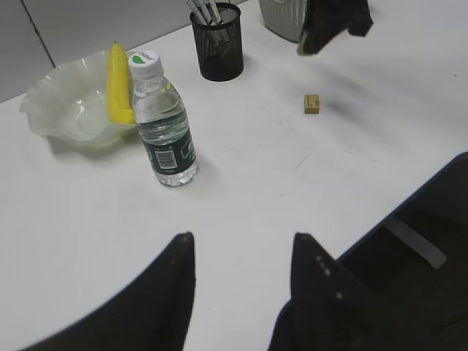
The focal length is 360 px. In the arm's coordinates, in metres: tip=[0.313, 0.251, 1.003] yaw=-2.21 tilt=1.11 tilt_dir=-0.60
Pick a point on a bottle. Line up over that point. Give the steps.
Bottle: at (161, 120)
Going straight down, the gripper lands: below the picture
Error right in the picture ≈ -0.093 m
Error up in the picture ≈ 0.240 m
Picture right, in the arm's axes = (cos(yaw), sin(yaw)) = (cos(-2.21), sin(-2.21)) = (-0.597, -0.803)
Picture up, in the arm's axes = (-sin(yaw), cos(yaw)) = (0.803, -0.597)
Move = error right · picture right + error up · picture up = -0.093 · (-0.597, -0.803) + 0.240 · (0.803, -0.597) = (0.248, -0.069) m
Goal = tip + move = (0.313, 0.251) + (0.248, -0.069) = (0.561, 0.182) m
Distance to move = √(0.248² + (-0.069)²) = 0.257 m
Lined up to begin with (within 0.02 m)? 0.257 ≥ 0.02, so no
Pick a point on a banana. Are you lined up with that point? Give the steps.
Banana: at (119, 109)
Going straight down, the gripper lands: below the picture
Error right in the picture ≈ -0.186 m
Error up in the picture ≈ 0.353 m
Picture right, in the arm's axes = (cos(yaw), sin(yaw)) = (cos(-2.21), sin(-2.21)) = (-0.597, -0.803)
Picture up, in the arm's axes = (-sin(yaw), cos(yaw)) = (0.803, -0.597)
Move = error right · picture right + error up · picture up = -0.186 · (-0.597, -0.803) + 0.353 · (0.803, -0.597) = (0.395, -0.061) m
Goal = tip + move = (0.313, 0.251) + (0.395, -0.061) = (0.708, 0.190) m
Distance to move = √(0.395² + (-0.061)²) = 0.400 m
Lined up (within 0.02 m)? 0.400 ≥ 0.02, so no
